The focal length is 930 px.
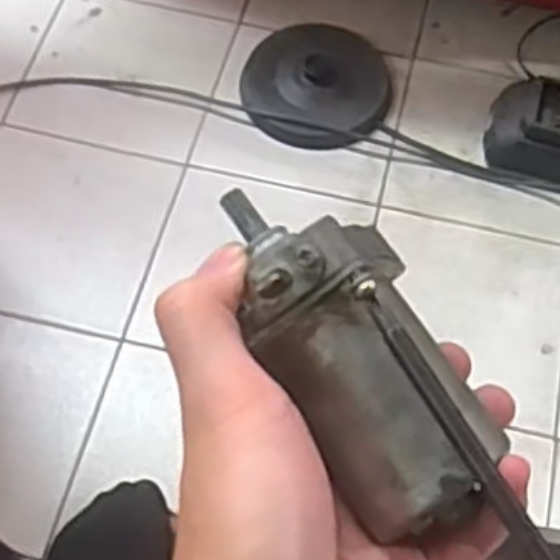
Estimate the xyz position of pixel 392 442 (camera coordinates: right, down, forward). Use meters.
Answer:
(0.032, 0.046, 0.263)

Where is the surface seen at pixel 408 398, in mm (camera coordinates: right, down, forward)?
(36, 33, 262)

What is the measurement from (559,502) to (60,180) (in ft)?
1.830

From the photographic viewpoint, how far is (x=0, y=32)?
99.5 cm

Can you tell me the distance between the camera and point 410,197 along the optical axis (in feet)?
3.020

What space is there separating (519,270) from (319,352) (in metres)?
0.650

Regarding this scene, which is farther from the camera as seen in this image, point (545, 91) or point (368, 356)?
point (545, 91)

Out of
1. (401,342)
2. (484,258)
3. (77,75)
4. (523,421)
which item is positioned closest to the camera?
(401,342)

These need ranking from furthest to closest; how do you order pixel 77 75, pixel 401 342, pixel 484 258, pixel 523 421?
1. pixel 77 75
2. pixel 484 258
3. pixel 523 421
4. pixel 401 342

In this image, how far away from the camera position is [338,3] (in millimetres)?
1021

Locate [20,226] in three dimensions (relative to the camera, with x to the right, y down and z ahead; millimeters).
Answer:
(-249, -52, 909)

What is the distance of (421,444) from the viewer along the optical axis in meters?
0.261

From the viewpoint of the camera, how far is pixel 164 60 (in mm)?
989

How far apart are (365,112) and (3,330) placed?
0.409 meters

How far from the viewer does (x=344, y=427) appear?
271mm

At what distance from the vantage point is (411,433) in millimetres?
262

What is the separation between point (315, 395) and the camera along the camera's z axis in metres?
0.272

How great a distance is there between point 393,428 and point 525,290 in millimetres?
641

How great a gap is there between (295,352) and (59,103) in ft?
2.512

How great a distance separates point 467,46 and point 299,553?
0.861m

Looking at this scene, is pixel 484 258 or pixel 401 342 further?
pixel 484 258

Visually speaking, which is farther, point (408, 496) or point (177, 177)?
point (177, 177)

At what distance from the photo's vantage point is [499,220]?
0.911 m
